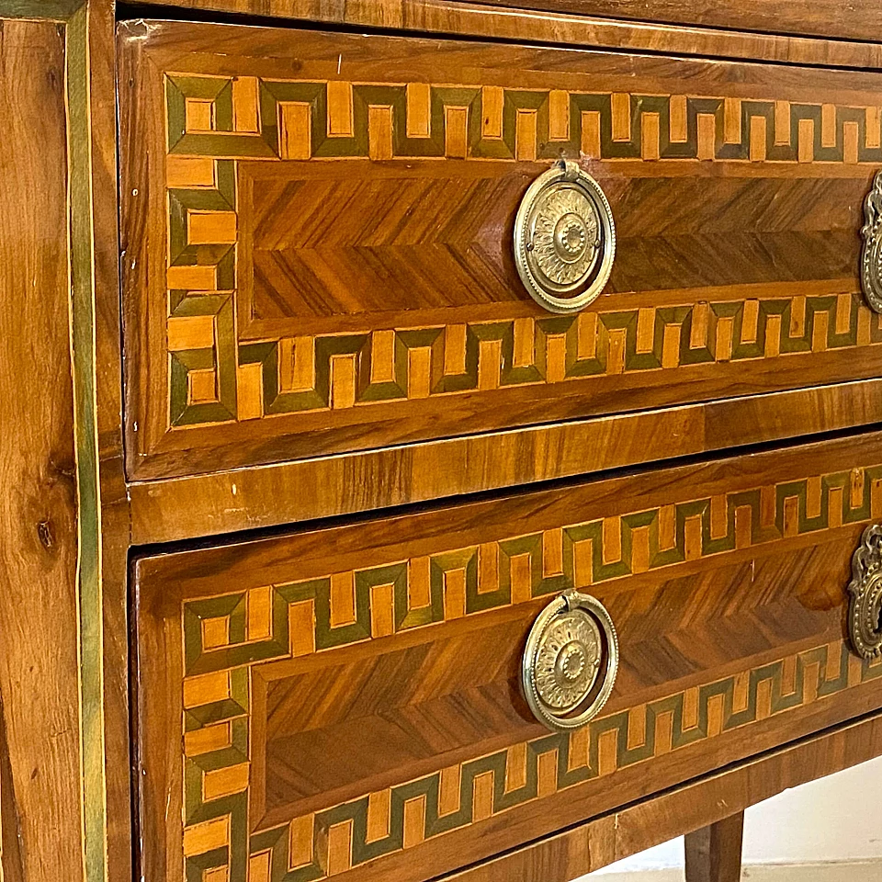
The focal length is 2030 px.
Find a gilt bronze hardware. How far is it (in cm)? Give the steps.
Location: (565, 239)
Opposite edges: (563, 313), (565, 159)
Apparent span = √((565 − 563)² + (313 − 159)²) = 154 px
Physical span ≈ 6.9 cm
Distance from the camera = focal length × physical span / apparent span = 2030 × 6.9 / 154 = 91.0 cm
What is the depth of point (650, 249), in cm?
94.3
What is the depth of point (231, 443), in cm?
83.3
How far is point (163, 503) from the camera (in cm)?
81.9
